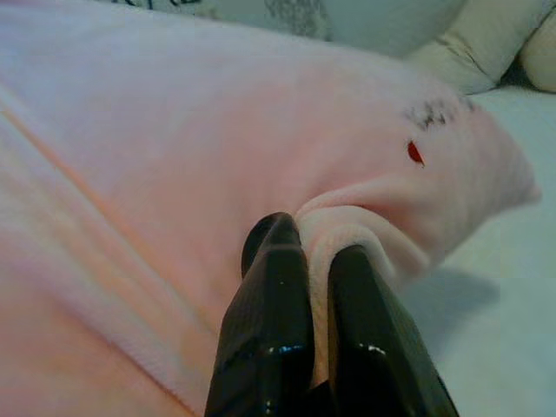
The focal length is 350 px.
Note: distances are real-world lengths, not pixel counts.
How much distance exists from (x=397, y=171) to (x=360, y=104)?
0.04 meters

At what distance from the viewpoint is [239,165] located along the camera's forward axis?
0.12 metres

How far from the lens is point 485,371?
29.2 cm

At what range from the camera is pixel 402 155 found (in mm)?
138

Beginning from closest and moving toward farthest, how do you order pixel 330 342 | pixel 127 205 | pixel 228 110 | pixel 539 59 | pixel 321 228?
1. pixel 330 342
2. pixel 321 228
3. pixel 127 205
4. pixel 228 110
5. pixel 539 59

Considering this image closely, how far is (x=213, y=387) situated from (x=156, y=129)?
0.313 ft

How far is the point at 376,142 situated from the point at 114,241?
9.9cm

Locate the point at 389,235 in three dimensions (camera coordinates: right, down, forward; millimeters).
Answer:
(36, 10, 116)

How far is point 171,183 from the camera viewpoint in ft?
0.39

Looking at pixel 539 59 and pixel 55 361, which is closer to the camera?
pixel 55 361

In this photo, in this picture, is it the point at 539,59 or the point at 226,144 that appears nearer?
the point at 226,144

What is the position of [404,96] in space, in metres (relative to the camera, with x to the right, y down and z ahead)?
(0.055, -0.048, 0.156)

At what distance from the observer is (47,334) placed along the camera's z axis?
86 mm

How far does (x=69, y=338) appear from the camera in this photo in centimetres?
8.6

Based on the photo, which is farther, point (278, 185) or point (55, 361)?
point (278, 185)

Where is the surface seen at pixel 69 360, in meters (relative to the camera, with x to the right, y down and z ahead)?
(-0.050, 0.037, 0.084)

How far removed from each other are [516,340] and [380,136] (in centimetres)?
28.5

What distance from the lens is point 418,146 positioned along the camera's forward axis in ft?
0.47

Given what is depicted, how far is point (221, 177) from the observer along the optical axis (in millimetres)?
122

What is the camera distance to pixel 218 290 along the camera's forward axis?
97 mm

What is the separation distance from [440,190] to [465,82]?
3.048 ft

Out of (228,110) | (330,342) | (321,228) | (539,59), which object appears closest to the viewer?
(330,342)

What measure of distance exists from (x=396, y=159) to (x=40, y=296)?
12.2 centimetres
